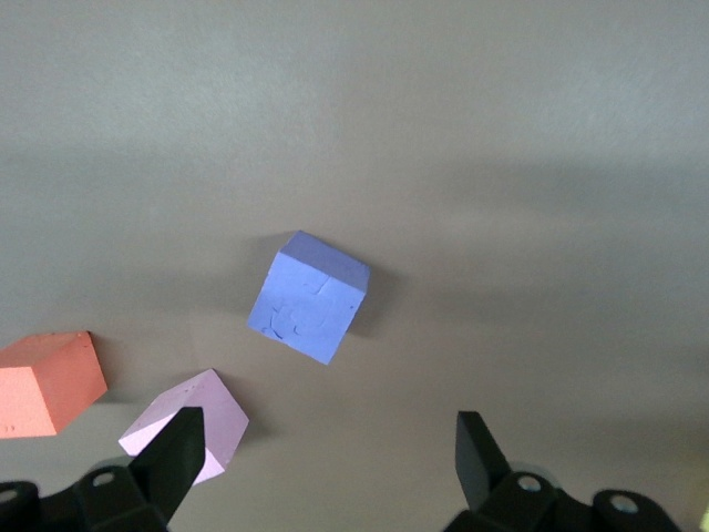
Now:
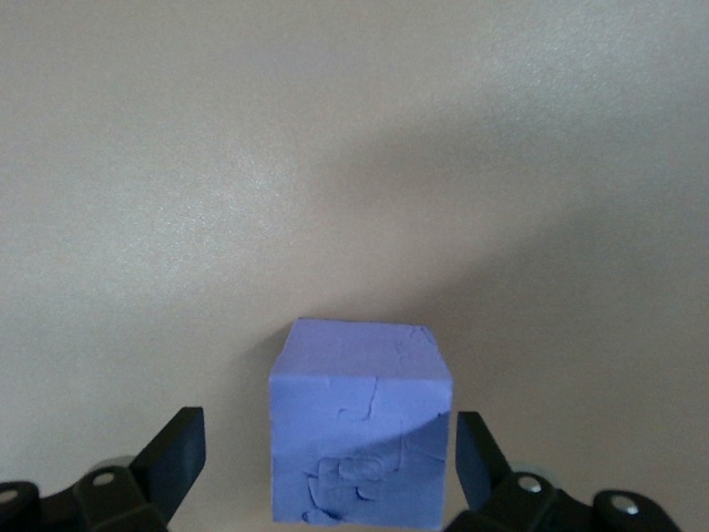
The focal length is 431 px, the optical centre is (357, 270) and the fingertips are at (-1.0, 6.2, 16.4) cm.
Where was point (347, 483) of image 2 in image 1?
[291, 322]
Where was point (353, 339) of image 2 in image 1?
[326, 254]
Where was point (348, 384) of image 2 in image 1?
[315, 273]
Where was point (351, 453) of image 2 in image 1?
[300, 308]
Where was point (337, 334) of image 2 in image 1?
[318, 248]
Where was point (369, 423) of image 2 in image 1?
[315, 297]
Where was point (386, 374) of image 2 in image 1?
[335, 277]
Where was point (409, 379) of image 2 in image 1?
[345, 283]
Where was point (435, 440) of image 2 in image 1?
[344, 319]
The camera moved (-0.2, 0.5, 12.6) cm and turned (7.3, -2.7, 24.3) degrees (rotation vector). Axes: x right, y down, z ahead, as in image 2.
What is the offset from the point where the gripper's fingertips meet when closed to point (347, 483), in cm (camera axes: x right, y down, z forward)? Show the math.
Same point in image 1: (291, 322)
Lens distortion: small
Without the rotation = (291, 322) rotated by (-7.3, 2.7, -24.3) degrees = (349, 396)
Parallax in y = 396 − 483 = -87 px
Pixels from centre = 396 − 270 = 126 px
Depth = (focal length × move down − pixels from centre × move ahead) / parallax = (431 × 0.5 − 126 × 12.6) / (-87) = (215.5 − 1587.6) / (-87) = -1372.1 / (-87) = 15.8 cm
Right of the camera = (x − centre x) × depth / focal length = (347 − 357) × 15.8 / 431 = -0.4 cm
Down from the camera = (y − centre y) × depth / focal length = (483 − 270) × 15.8 / 431 = 7.8 cm
From the fingertips = (right, down, depth) − fingertips = (-0.4, 7.8, 15.8) − (-1.0, 6.2, 16.4) = (0.6, 1.6, -0.6) cm
Would closing now pinch that exact spot? maybe
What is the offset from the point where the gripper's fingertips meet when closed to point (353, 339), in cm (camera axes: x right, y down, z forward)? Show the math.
Same point in image 1: (326, 254)
Lens distortion: small, but there's too little parallax to triangulate reliably
Estimated depth ≈ 17.8 cm
Right of the camera = (x − centre x) × depth / focal length = (353 − 357) × 17.8 / 431 = -0.2 cm
Down from the camera = (y − centre y) × depth / focal length = (339 − 270) × 17.8 / 431 = 2.8 cm
From the fingertips = (right, down, depth) − fingertips = (-0.2, 2.8, 17.8) − (-1.0, 6.2, 16.4) = (0.8, -3.4, 1.4) cm
Would closing now pinch that exact spot? no
